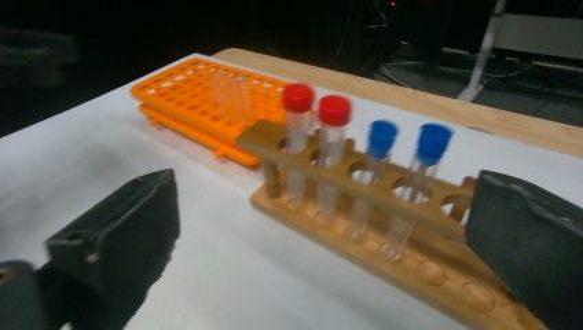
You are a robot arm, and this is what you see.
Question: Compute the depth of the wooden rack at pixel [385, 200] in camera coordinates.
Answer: I'd estimate 17.8 cm.

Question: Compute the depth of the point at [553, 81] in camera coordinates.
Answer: I'd estimate 157.3 cm.

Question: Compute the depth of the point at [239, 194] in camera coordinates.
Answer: I'd estimate 31.1 cm.

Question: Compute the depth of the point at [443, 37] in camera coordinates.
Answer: I'd estimate 144.7 cm.

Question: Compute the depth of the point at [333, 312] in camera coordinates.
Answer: I'd estimate 21.4 cm.

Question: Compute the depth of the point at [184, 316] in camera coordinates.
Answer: I'd estimate 22.1 cm.

